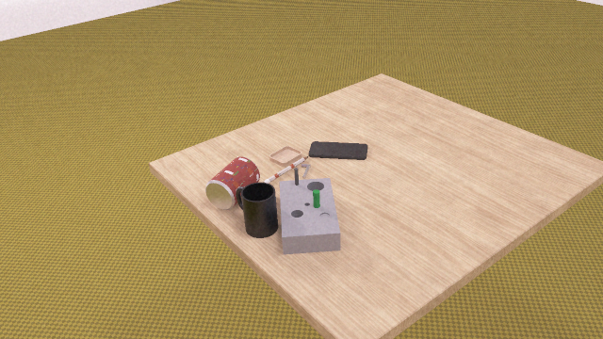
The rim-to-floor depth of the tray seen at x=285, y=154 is 0.8 centimetres.
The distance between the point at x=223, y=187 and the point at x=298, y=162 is 23.7 centimetres.
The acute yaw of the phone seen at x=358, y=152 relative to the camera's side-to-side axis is 9°.
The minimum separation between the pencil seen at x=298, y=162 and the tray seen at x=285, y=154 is 1.1 centimetres.
